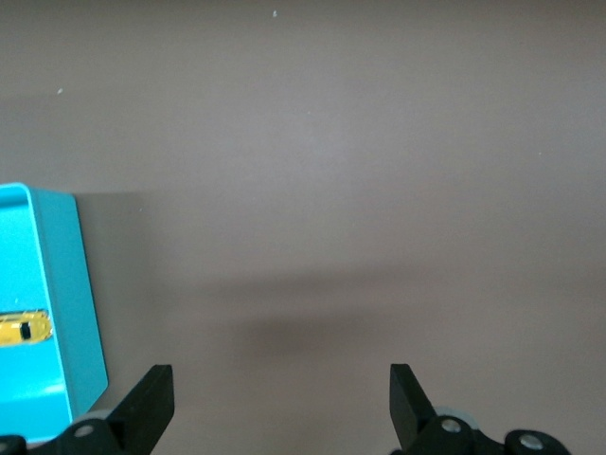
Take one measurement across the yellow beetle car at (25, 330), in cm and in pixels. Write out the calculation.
True size ≈ 4.3 cm
Edge pixels: (24, 312), (26, 342)
Size in pixels = √((26 - 24)² + (342 - 312)²) = 30 px
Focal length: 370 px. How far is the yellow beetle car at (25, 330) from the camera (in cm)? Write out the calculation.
Depth = focal length · true size / size in pixels = 370 · 4.3 / 30 = 53.0 cm
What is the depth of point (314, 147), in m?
0.527
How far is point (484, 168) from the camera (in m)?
0.531
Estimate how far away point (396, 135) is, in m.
0.526
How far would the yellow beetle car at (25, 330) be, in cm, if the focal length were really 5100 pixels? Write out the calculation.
Depth = focal length · true size / size in pixels = 5100 · 4.3 / 30 = 731.0 cm
